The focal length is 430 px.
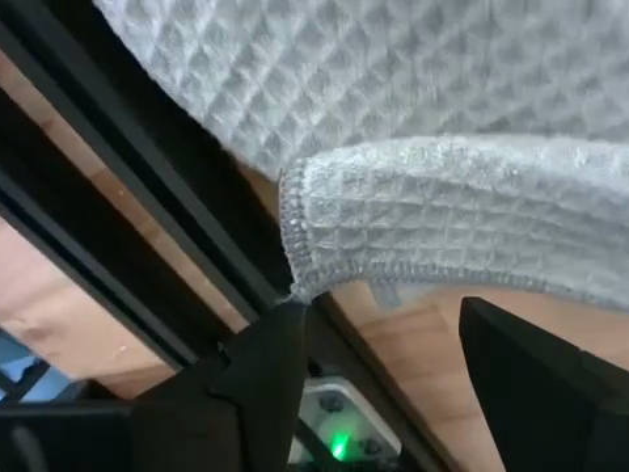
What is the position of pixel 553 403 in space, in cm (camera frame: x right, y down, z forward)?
(3.8, 2.6, 6.3)

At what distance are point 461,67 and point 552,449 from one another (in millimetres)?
72

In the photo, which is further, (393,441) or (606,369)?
(393,441)

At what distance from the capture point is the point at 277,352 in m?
0.076

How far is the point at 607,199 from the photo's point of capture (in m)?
0.087

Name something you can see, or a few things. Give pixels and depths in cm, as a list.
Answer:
- black table frame rail [121, 224]: 15.6 cm

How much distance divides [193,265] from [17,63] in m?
0.080

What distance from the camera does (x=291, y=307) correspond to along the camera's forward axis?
98 mm

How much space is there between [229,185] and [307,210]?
0.101ft

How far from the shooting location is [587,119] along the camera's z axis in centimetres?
8.3

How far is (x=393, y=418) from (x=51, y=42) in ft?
0.539

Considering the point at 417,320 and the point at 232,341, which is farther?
the point at 417,320

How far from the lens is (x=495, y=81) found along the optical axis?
0.084 m

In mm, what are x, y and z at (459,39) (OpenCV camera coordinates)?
(28, -38, 81)

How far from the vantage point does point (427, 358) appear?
166 mm

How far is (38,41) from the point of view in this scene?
0.103m

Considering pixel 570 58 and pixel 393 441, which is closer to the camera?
pixel 570 58

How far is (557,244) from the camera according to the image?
0.326 feet
